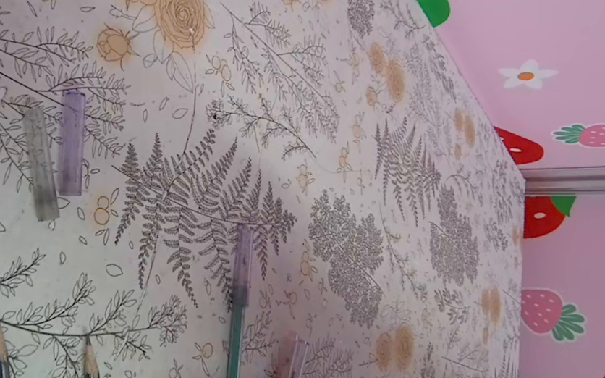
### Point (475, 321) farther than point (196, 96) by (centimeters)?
36.5

